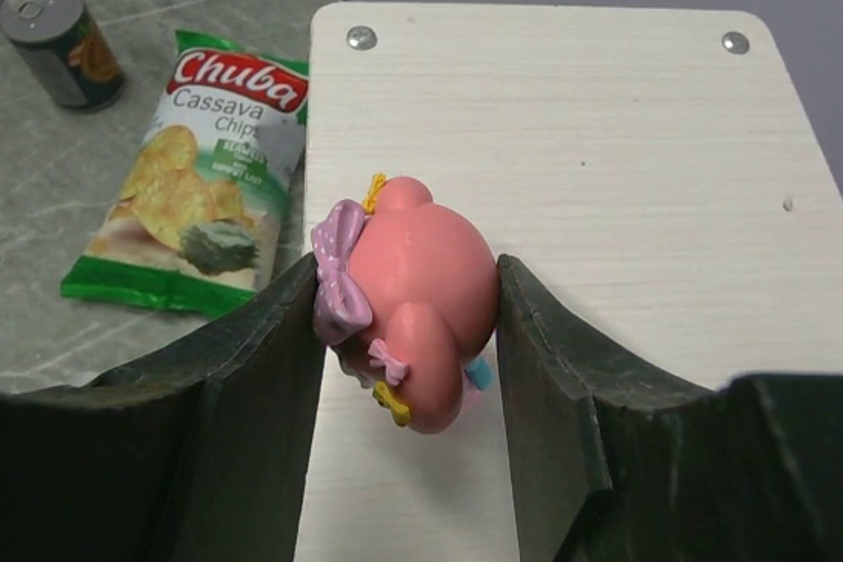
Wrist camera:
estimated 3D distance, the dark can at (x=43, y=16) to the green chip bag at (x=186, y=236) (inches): 9.8
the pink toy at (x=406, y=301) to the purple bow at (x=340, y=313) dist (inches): 0.5
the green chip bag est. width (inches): 5.3
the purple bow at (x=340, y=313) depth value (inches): 4.8
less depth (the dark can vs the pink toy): pink toy
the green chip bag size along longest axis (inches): 9.7
